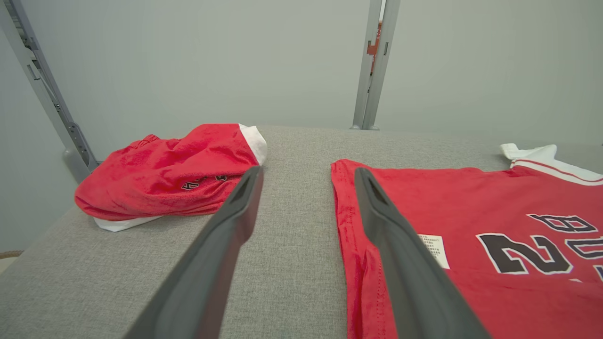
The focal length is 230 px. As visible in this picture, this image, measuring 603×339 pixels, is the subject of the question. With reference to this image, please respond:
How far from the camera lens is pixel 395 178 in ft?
1.00

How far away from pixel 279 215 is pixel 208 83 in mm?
612

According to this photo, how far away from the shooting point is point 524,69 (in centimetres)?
67.4

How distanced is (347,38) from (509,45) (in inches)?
18.69

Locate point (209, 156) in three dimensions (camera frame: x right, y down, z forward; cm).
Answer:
(-11.7, -0.7, 29.4)

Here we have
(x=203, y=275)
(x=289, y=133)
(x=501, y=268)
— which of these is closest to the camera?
(x=203, y=275)

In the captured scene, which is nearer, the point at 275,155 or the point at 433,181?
the point at 433,181

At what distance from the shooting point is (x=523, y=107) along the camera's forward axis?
736mm

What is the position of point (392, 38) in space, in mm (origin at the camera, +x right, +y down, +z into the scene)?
(260, -353, 646)

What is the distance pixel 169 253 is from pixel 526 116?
3.508 ft

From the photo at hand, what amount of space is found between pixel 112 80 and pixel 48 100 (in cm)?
18.8

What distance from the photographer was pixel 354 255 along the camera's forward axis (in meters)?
0.20

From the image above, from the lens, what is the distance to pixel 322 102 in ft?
2.45

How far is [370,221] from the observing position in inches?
3.26

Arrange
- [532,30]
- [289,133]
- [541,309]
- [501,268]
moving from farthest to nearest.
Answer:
[532,30] > [289,133] > [501,268] > [541,309]

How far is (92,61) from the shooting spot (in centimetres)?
66.4

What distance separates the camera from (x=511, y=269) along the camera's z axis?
198mm

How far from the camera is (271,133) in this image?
0.43 metres

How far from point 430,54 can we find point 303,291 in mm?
740

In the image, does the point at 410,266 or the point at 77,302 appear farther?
the point at 77,302

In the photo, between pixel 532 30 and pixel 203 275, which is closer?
pixel 203 275

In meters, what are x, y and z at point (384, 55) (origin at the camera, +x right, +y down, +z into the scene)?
(0.245, -0.314, 0.672)
